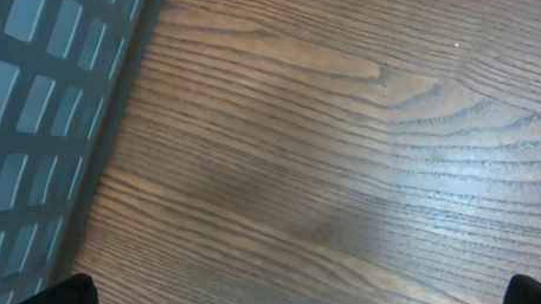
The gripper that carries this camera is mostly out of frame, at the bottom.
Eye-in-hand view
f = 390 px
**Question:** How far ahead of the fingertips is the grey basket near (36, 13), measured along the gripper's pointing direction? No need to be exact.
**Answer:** 9 centimetres

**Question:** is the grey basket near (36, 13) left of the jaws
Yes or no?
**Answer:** Yes

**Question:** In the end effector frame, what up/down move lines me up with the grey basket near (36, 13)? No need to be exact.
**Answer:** Up by 6 centimetres

